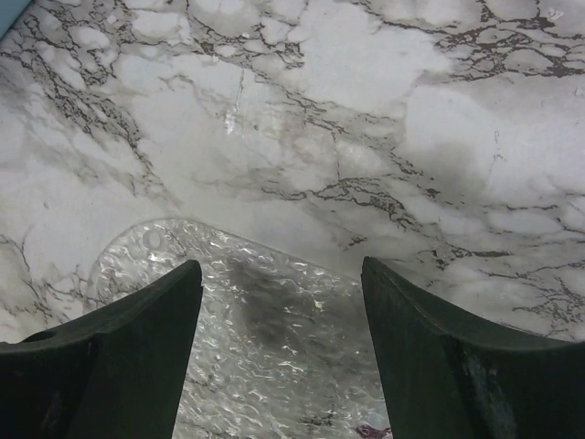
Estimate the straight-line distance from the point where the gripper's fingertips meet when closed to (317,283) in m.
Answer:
0.020

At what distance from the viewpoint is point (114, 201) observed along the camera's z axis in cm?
18.7

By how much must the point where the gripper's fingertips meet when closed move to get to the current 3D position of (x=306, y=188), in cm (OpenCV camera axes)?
(1.1, -3.4, 0.8)

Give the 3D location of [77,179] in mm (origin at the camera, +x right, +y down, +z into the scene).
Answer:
(-118, -23, 193)

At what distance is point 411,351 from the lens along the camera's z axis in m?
0.086

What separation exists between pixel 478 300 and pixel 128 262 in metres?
0.167

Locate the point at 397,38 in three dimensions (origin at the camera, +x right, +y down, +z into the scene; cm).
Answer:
(4.1, -7.3, 14.2)

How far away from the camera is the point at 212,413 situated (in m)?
0.179

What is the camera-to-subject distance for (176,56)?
170 mm

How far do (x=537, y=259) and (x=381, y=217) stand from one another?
6.0 cm

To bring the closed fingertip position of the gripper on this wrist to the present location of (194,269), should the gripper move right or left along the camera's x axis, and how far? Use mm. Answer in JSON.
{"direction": "left", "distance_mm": 33}

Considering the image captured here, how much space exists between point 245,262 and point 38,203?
0.131 meters

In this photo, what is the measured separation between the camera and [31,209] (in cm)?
20.3

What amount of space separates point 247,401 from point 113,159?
140mm

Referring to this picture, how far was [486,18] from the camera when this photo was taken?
13.3 cm

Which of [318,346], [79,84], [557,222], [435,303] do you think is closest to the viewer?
[435,303]

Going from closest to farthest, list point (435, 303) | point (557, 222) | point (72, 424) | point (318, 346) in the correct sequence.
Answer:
point (72, 424)
point (435, 303)
point (557, 222)
point (318, 346)

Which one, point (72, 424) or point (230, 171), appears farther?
point (230, 171)

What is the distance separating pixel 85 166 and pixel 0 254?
8.4cm

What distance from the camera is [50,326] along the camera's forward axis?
8.08 inches

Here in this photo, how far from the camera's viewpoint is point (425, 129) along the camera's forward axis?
0.142 metres

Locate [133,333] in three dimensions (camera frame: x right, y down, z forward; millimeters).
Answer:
(-39, 27, 87)

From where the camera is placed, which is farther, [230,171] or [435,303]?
[230,171]

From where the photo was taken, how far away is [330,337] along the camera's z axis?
15.9 cm

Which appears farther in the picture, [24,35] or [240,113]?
[24,35]

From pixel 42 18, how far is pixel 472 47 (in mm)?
216

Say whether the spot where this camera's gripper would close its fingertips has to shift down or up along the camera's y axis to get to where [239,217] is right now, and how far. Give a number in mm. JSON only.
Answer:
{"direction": "up", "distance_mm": 22}
